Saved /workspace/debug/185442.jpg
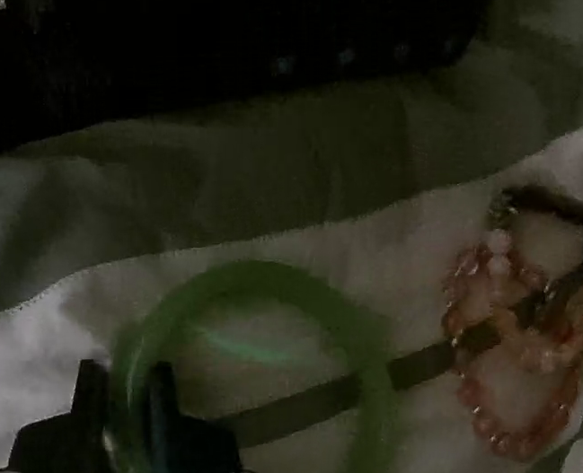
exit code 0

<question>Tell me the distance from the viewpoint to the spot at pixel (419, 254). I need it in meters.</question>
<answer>~0.156 m.</answer>
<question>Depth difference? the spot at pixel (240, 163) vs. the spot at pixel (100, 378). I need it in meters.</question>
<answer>~0.034 m.</answer>
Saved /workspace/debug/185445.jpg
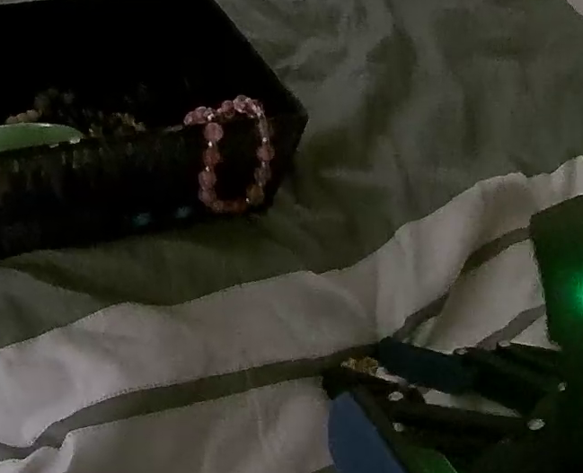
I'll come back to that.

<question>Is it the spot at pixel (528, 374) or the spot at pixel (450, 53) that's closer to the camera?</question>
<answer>The spot at pixel (528, 374).</answer>
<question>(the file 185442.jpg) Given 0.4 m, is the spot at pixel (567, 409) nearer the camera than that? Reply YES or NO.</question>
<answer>YES.</answer>
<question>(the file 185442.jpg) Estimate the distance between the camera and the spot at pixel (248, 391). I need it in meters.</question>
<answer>~0.127 m.</answer>
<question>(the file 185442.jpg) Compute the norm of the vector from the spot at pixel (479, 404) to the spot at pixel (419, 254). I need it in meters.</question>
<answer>~0.046 m.</answer>
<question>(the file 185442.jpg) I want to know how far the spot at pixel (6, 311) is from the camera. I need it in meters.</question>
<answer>~0.113 m.</answer>
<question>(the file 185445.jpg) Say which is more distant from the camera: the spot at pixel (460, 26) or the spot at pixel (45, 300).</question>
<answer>The spot at pixel (460, 26).</answer>
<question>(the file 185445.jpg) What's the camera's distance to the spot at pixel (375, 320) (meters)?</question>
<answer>~0.277 m.</answer>
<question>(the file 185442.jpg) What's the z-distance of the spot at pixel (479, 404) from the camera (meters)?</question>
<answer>~0.148 m.</answer>
